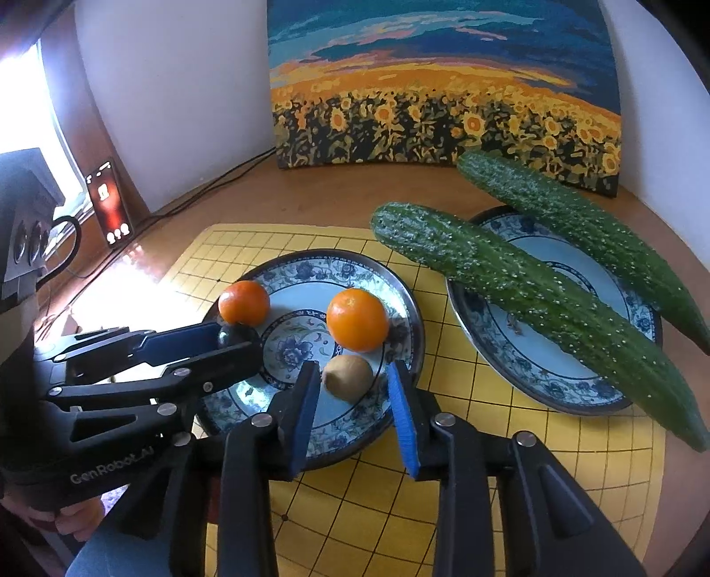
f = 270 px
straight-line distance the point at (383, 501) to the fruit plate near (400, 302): 110 mm
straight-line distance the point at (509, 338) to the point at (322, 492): 129 mm
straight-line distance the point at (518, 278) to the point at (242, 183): 401 mm
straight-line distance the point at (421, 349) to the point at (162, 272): 294 mm
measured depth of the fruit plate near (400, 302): 160 mm
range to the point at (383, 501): 103 mm
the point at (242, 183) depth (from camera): 373 mm
